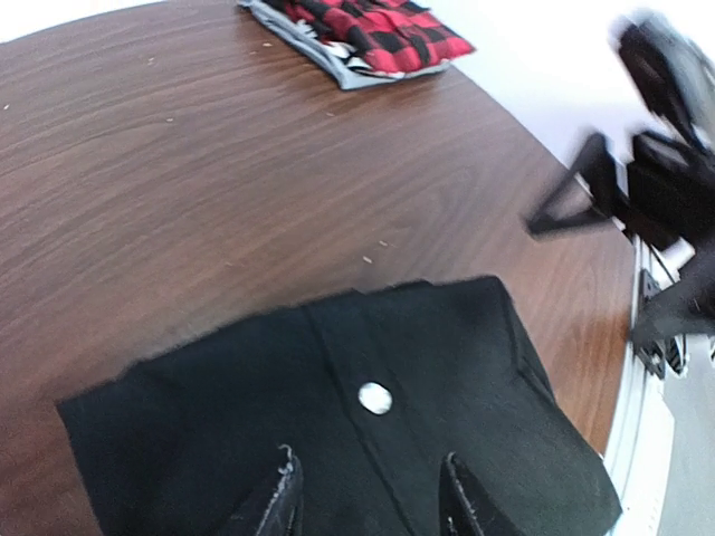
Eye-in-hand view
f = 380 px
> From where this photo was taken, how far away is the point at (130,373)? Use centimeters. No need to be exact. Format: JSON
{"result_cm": 13}
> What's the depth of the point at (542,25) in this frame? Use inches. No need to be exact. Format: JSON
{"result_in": 19}
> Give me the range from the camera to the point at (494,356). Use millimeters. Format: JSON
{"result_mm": 215}
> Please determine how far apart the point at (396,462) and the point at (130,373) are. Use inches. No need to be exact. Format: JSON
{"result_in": 5}
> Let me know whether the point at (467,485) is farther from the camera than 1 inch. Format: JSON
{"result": true}
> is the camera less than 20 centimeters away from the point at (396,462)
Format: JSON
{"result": true}
